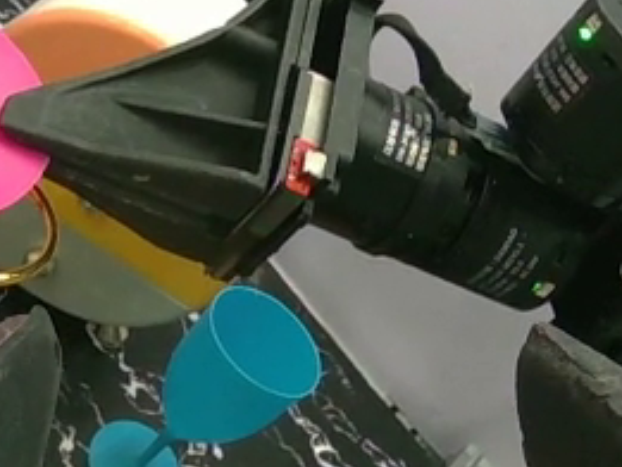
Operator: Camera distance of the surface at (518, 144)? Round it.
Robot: Around 12 inches
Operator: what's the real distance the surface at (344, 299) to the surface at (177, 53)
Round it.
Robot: Around 27 inches
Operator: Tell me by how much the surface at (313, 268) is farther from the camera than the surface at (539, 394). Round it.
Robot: Around 33 inches
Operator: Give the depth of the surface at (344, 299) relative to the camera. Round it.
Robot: Around 38 inches
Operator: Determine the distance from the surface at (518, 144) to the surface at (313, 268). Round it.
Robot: Around 26 inches
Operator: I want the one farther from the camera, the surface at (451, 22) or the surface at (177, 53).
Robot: The surface at (451, 22)
